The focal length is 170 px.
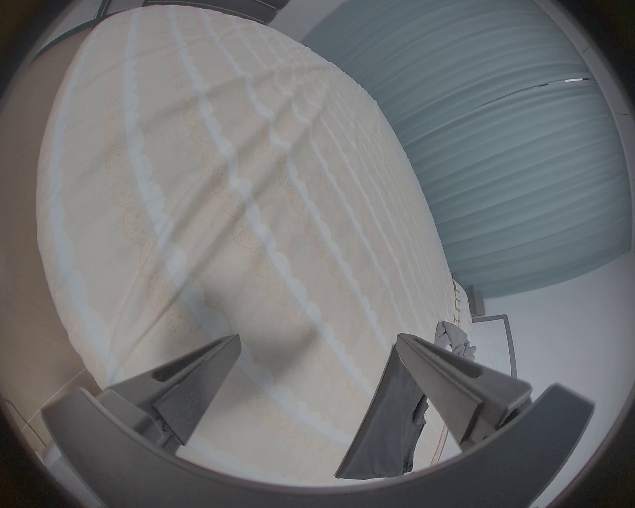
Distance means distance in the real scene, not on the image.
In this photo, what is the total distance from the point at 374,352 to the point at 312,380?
4.74 inches

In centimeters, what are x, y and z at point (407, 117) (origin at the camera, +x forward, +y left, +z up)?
(106.7, -74.2, 112.4)

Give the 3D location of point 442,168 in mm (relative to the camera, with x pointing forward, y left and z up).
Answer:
(1117, -1020, 699)

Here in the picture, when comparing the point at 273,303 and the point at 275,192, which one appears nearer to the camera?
the point at 273,303

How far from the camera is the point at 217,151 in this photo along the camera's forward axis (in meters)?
0.13

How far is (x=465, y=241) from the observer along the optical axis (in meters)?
1.24

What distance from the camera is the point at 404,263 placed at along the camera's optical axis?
381mm

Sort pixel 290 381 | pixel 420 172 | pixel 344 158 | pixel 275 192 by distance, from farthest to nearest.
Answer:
1. pixel 420 172
2. pixel 344 158
3. pixel 275 192
4. pixel 290 381

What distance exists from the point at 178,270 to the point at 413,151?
165.7 cm

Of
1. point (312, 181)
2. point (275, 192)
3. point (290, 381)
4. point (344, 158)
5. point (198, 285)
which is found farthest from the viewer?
point (344, 158)

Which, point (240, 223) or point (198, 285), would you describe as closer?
point (198, 285)

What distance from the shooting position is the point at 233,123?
0.14 m

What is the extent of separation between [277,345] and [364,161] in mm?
397

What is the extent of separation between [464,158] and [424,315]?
137.3 cm

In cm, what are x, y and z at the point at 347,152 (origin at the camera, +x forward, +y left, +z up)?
(30.7, -6.1, 20.1)

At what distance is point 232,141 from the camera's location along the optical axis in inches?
5.52

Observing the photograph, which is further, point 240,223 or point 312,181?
point 312,181

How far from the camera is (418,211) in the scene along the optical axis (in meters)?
0.67

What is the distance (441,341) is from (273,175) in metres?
0.68

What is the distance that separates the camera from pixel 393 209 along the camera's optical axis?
413mm

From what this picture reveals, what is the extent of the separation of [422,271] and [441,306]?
30.8 cm

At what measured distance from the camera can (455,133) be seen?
92.4cm

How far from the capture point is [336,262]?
209mm
